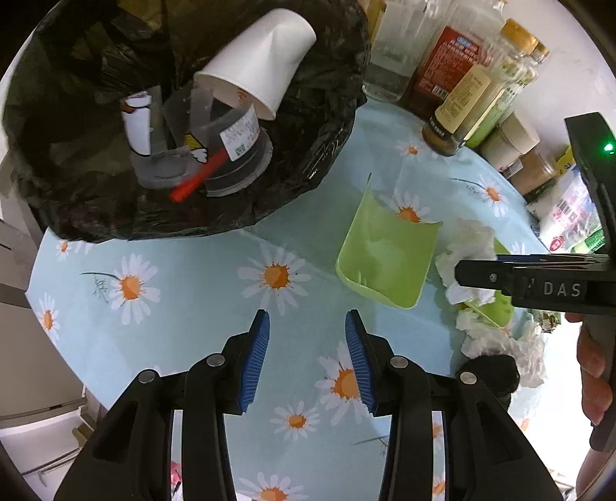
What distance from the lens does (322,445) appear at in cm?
14.9

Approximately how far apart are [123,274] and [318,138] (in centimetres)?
20.3

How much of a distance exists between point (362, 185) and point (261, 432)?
0.757 ft

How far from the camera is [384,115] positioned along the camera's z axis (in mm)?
243

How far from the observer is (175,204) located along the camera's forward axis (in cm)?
15.0

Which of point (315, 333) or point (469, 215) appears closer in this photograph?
point (315, 333)

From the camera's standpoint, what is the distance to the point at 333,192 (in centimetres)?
20.5

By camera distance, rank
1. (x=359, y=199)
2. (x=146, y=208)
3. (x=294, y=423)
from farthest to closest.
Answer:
(x=359, y=199) > (x=294, y=423) > (x=146, y=208)

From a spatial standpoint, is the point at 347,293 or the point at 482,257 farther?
the point at 347,293

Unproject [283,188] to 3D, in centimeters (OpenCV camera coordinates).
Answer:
(-1.8, -4.8, 15.9)

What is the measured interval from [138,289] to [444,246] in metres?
0.28

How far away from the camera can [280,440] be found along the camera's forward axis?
14.7 centimetres

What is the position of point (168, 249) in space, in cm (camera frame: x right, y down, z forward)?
(-11.9, -0.7, 17.6)

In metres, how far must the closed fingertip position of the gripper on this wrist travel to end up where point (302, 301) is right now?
0.05

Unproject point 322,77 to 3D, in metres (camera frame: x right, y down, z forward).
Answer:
(0.011, -0.151, 0.157)

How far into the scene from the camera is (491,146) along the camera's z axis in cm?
22.5

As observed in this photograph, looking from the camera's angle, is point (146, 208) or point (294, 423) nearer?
point (146, 208)

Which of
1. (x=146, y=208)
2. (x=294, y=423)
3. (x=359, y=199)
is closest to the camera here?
(x=146, y=208)

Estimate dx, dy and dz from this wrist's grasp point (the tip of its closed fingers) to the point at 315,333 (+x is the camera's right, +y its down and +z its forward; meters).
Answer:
(0.005, 0.022, 0.043)

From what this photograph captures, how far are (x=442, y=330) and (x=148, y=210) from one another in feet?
0.82

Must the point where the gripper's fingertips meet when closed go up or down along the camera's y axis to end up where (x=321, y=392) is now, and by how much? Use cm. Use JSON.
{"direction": "down", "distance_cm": 6.8}

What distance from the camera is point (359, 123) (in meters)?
0.23

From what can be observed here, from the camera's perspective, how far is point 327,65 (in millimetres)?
148

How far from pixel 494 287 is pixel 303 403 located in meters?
0.16

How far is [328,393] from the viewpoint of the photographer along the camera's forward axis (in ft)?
0.53

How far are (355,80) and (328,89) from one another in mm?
25

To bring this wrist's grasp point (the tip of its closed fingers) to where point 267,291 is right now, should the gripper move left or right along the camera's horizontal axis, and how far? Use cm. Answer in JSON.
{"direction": "left", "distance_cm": 3.2}
